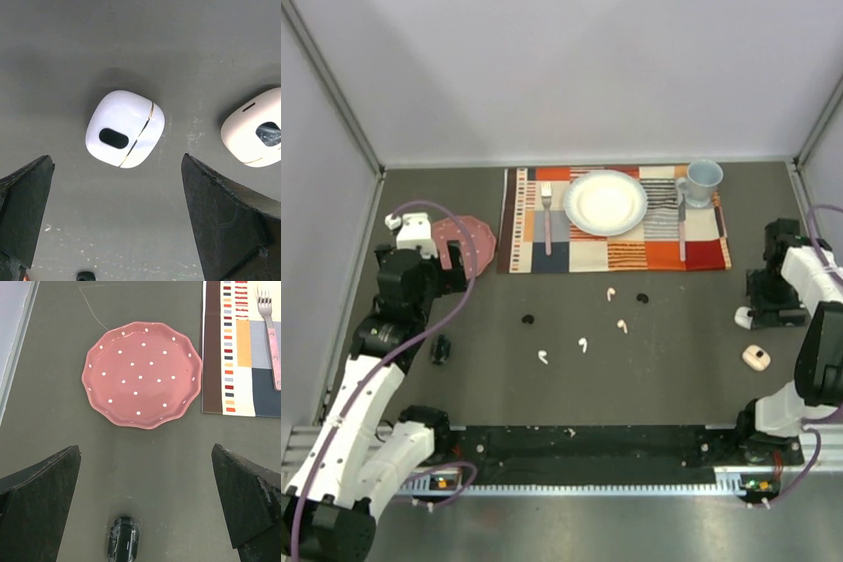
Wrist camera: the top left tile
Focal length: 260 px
The white case at (125, 128) has a width of 4 cm.
The pale pink case at (270, 125) is at a depth of 15 cm.
The pale pink case at (270, 125) and the white case at (125, 128) are 8 cm apart.
